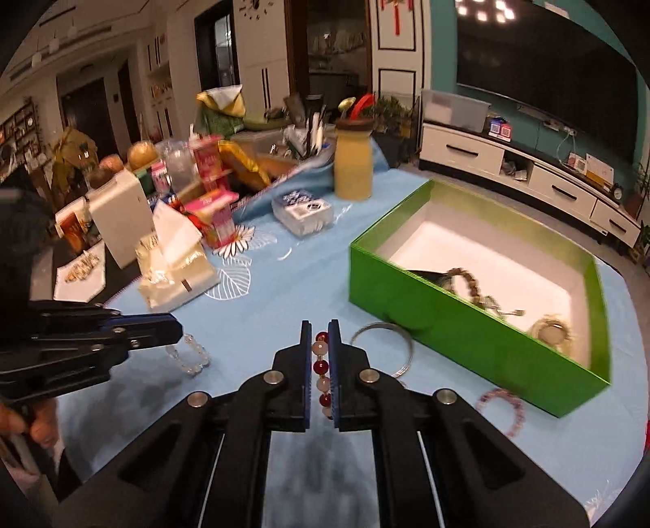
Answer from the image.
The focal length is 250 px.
Comparing the spot at pixel (486, 99) with the spot at pixel (467, 289), the nearer to the camera is the spot at pixel (467, 289).
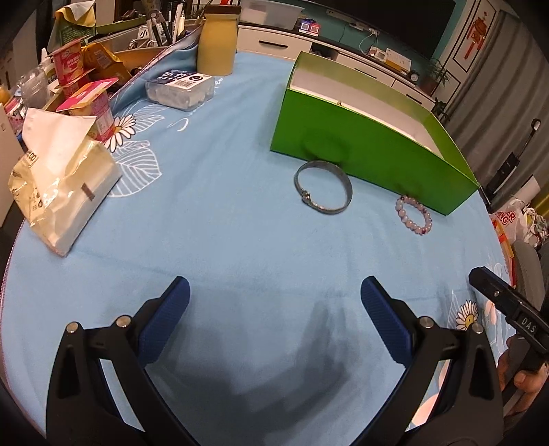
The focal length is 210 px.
Comparing the spot at pixel (370, 381) with the spot at pixel (153, 93), the nearer to the camera is the spot at pixel (370, 381).
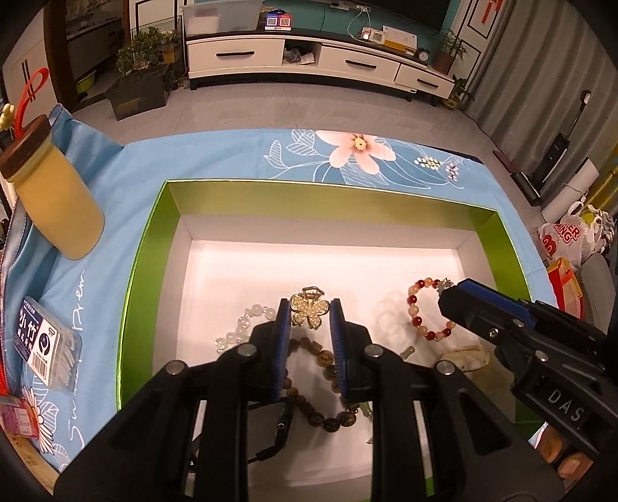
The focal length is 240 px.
Comparing the spot at pixel (124, 119) with the spot at pixel (141, 200), the nearer to the camera is the spot at pixel (141, 200).
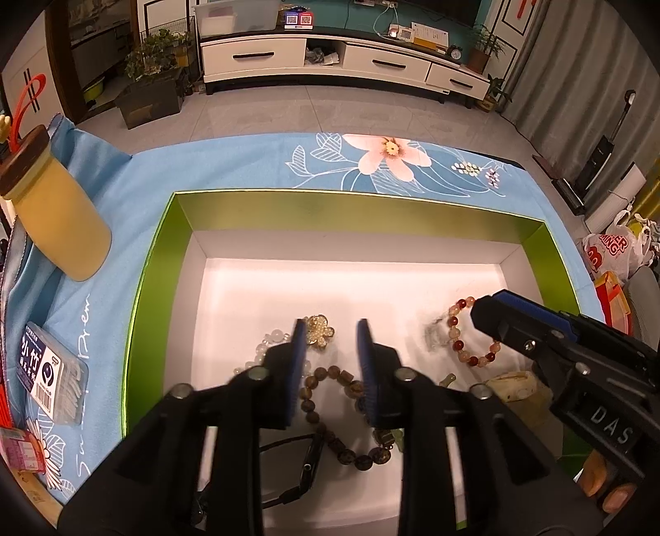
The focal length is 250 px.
Comparing the spot at pixel (469, 331) with the spot at pixel (154, 436), the nearer to the camera is the spot at pixel (154, 436).
